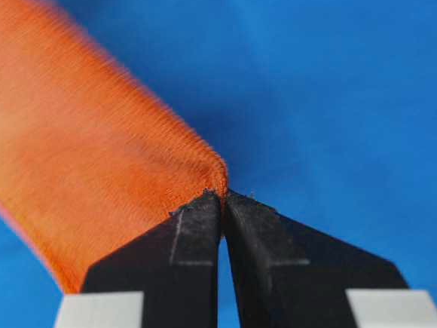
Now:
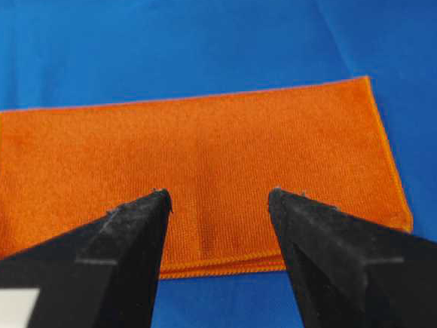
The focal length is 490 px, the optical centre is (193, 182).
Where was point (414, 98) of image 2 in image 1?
[308, 30]
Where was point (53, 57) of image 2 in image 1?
out of view
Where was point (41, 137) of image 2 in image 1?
out of view
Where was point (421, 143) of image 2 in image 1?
[320, 92]
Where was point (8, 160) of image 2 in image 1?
out of view
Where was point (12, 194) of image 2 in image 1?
out of view
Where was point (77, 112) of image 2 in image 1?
out of view
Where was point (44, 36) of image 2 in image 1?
out of view
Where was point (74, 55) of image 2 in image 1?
out of view
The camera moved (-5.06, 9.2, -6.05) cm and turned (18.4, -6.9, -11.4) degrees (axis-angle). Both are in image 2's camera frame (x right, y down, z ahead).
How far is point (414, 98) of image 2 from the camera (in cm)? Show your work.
Same point in image 1: (308, 30)
Lens distortion: small
Corrected for the turn = (308, 30) rotated by (-18.4, 6.9, 11.4) degrees = (379, 220)
Parallax in y = 220 - 98 = 122 px
Pixels from centre = 220 - 182 = 38 px
Depth = (focal length * move down - pixels from centre * move ahead) / parallax = (490 * 9.2 - 38 * (-6.05)) / 122 = (4508 - (-229.9)) / 122 = 4737.9 / 122 = 38.8 cm
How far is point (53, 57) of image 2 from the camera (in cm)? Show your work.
Same point in image 1: out of view, so can't triangulate
Depth ≈ 42.9 cm
